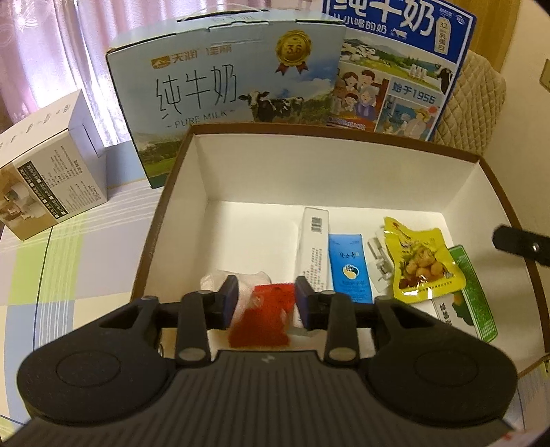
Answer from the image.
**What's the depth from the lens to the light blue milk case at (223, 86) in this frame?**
Close to 0.255 m.

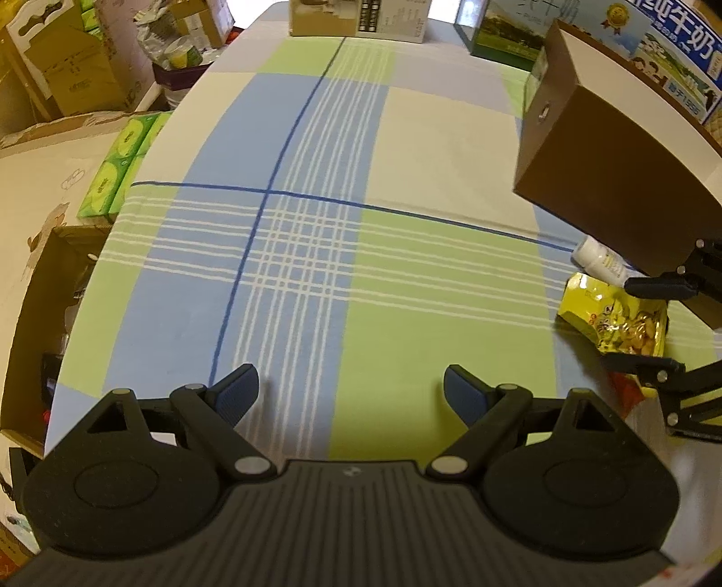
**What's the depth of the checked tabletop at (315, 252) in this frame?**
Close to 0.220 m.

